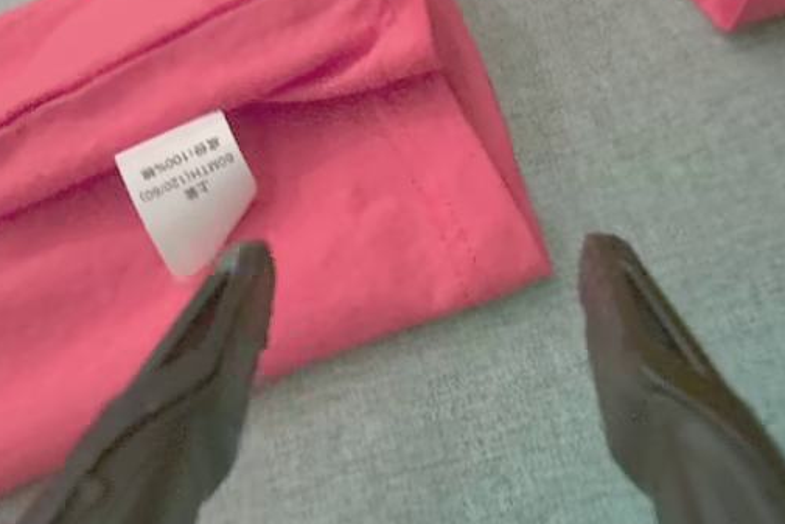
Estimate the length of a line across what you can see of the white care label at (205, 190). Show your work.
Actual size ≈ 2.5 cm
Endpoints: (142, 220), (249, 170)
Size in pixels = √((249 − 142)² + (220 − 170)²) = 118 px
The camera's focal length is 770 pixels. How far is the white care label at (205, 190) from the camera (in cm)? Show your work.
Depth = focal length × actual size ÷ size in pixels = 770 × 2.5 ÷ 118 = 16.3 cm
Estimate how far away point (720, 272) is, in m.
0.142
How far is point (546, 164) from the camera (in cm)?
16.4
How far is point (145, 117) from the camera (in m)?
0.173
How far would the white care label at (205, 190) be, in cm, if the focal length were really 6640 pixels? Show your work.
Depth = focal length × actual size ÷ size in pixels = 6640 × 2.5 ÷ 118 = 140.7 cm
